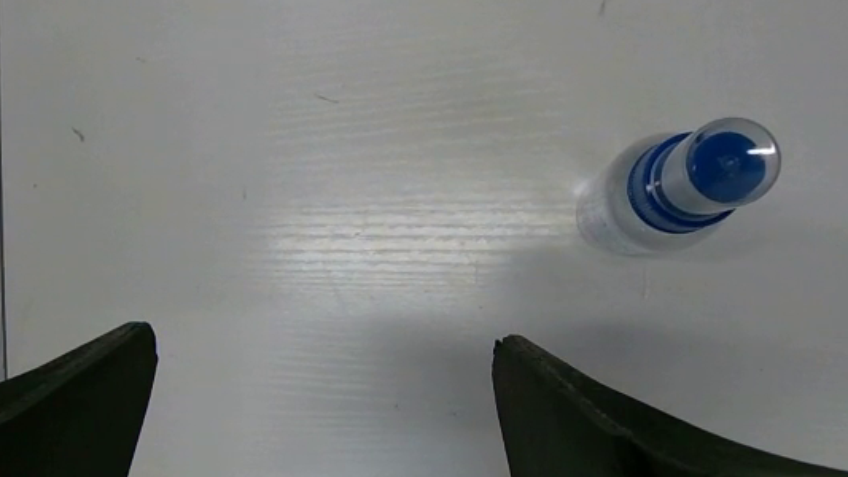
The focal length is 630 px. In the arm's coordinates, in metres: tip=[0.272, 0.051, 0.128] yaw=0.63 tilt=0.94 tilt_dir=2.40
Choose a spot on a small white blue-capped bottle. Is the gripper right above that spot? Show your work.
Small white blue-capped bottle: at (669, 191)
Spot straight below the gripper: (405, 322)
Error right in the image ≈ 0.078 m
Error up in the image ≈ 0.035 m
Image right, in the arm's axes = (cos(yaw), sin(yaw)) = (cos(0.63), sin(0.63)) = (0.808, 0.589)
Image up, in the arm's axes = (-sin(yaw), cos(yaw)) = (-0.589, 0.808)
Move = error right * image right + error up * image up = 0.078 * (0.808, 0.589) + 0.035 * (-0.589, 0.808) = (0.042, 0.074) m
New position = tip + move = (0.272, 0.051) + (0.042, 0.074) = (0.314, 0.125) m
Length of the move = sqrt(0.042^2 + 0.074^2) = 0.085 m
Lined up (within 0.02 m)? 0.085 >= 0.02, so no
